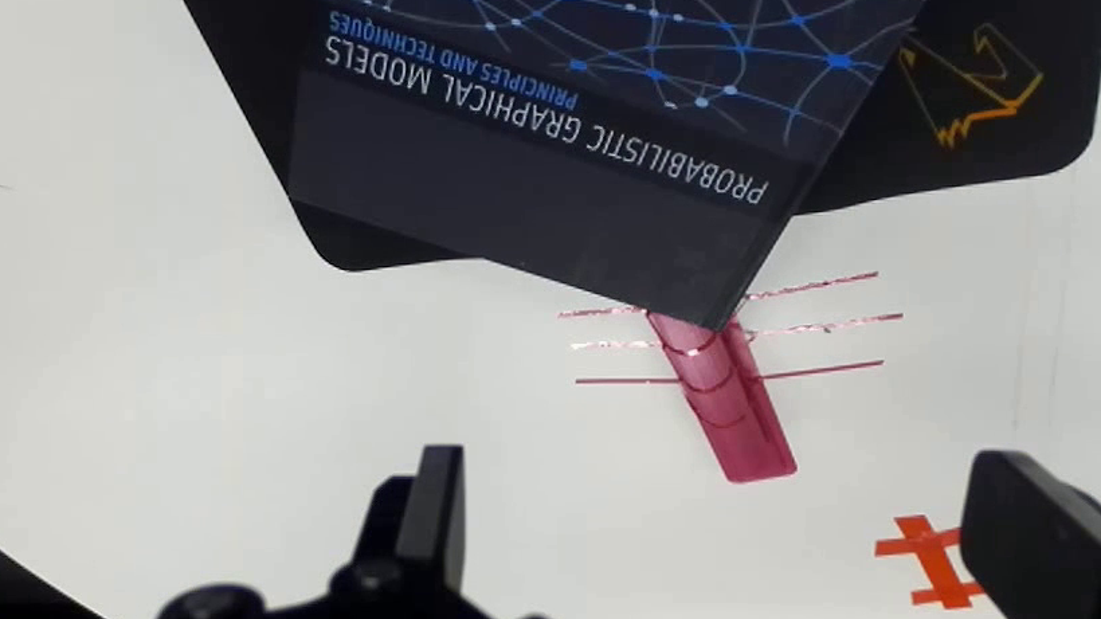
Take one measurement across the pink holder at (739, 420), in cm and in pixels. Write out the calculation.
True size ≈ 4.5 cm
Edge pixels: (690, 408), (761, 375)
Size in pixels = √((761 - 690)² + (408 - 375)²) = 78 px
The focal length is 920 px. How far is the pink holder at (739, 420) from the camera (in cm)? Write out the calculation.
Distance = focal length × true size / size in pixels = 920 × 4.5 / 78 = 53.1 cm
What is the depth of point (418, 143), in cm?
37.8
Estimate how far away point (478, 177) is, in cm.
38.6
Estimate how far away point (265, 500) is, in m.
0.68
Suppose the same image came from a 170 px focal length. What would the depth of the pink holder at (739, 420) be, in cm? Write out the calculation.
Distance = focal length × true size / size in pixels = 170 × 4.5 / 78 = 9.8 cm
